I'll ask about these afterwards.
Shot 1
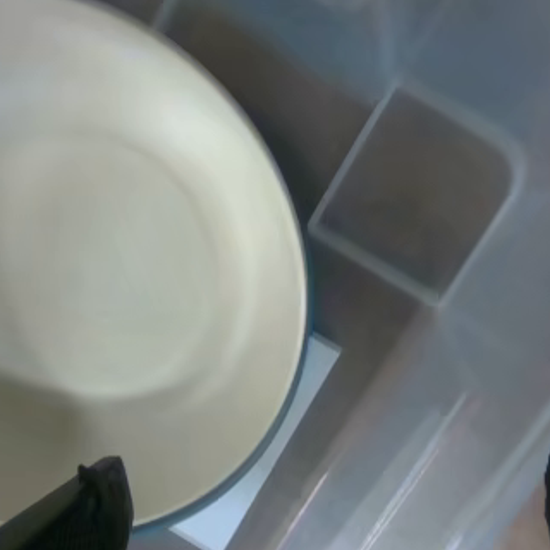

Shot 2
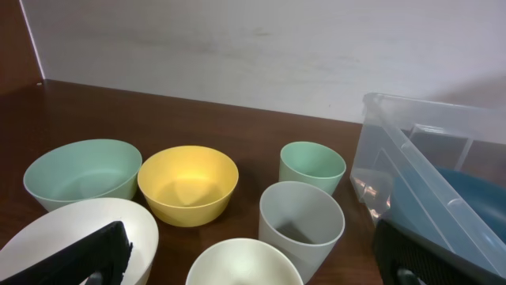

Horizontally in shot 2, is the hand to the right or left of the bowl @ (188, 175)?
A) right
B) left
A)
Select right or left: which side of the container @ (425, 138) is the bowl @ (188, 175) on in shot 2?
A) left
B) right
A)
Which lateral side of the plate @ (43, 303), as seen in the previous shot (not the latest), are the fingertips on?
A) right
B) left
A)
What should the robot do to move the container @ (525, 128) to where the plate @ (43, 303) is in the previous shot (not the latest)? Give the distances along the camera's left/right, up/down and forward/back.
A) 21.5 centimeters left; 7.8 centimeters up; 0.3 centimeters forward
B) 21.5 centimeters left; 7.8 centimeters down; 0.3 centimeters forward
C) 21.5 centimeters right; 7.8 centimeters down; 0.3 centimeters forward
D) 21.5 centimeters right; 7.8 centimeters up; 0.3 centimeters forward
B)
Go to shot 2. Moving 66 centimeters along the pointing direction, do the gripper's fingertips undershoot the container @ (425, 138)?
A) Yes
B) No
B)
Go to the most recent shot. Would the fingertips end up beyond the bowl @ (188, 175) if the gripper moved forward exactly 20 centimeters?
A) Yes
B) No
B)
